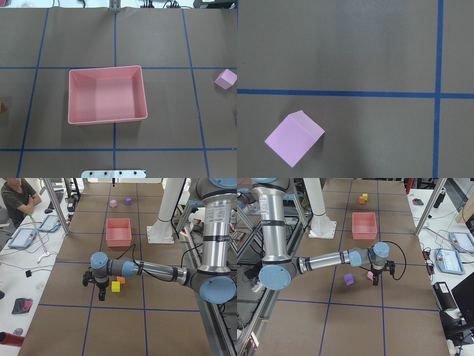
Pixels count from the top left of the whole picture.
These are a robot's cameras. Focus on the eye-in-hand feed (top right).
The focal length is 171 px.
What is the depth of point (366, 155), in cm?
34.3
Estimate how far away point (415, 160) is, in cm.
34.0
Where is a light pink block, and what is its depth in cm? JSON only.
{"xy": [294, 138], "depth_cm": 26.7}
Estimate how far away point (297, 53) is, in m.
0.343
